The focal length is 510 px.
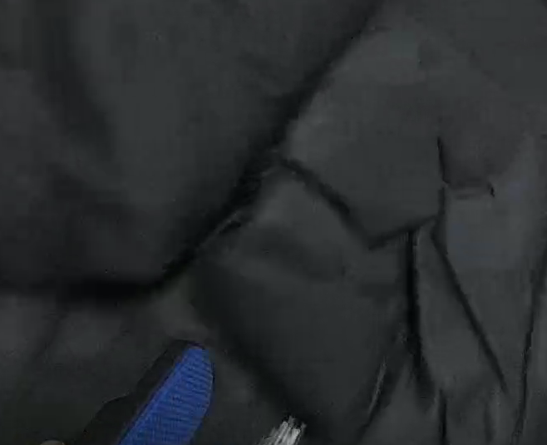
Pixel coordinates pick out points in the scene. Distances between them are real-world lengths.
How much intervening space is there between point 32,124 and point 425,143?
0.423 feet

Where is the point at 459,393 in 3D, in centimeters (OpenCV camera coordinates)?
(4.9, 4.8, 13.1)

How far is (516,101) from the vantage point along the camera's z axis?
0.20 metres

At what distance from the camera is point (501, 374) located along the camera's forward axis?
0.453ft

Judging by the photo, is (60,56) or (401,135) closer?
(60,56)

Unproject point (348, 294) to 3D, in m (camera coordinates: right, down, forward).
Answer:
(0.020, 0.020, 0.139)

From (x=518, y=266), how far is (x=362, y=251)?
0.06 m

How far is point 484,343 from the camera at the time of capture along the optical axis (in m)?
0.14

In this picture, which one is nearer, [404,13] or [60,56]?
[60,56]

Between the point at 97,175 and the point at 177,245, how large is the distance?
3.0 cm

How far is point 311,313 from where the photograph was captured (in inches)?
5.23

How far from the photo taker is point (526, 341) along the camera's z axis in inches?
5.75

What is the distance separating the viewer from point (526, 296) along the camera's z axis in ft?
0.51

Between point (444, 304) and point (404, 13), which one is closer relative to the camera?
point (444, 304)

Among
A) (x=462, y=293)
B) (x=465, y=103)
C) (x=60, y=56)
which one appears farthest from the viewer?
(x=465, y=103)

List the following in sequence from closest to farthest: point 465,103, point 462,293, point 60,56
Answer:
point 60,56 < point 462,293 < point 465,103

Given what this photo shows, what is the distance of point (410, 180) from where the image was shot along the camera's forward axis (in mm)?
165

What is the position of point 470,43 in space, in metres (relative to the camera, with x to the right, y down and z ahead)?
(0.086, -0.081, 0.210)

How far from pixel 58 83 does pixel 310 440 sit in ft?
0.35

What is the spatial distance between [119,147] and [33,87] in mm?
28

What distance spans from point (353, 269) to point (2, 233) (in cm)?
9.6

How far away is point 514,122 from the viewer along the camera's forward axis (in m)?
0.20

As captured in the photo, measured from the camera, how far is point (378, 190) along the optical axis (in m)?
0.16
